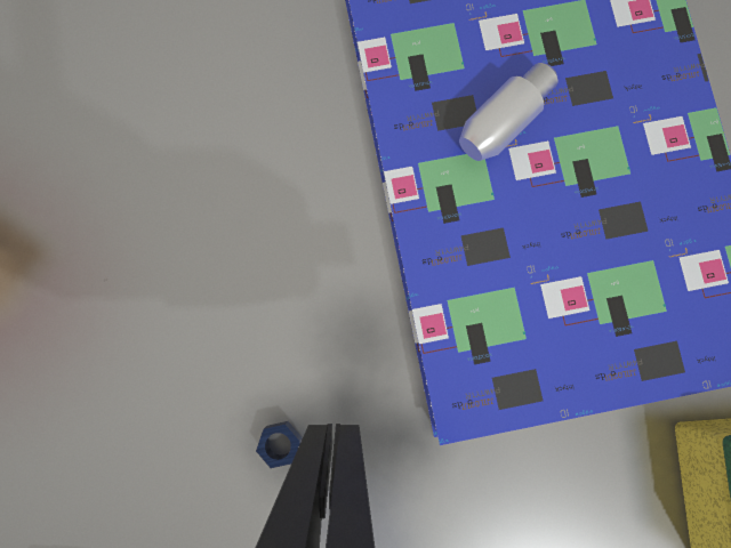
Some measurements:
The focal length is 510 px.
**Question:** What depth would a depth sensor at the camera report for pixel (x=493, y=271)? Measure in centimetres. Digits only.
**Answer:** 20.9

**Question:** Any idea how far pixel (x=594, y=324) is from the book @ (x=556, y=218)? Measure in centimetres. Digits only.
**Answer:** 4.6

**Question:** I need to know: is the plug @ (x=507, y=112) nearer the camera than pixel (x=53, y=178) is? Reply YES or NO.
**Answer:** YES

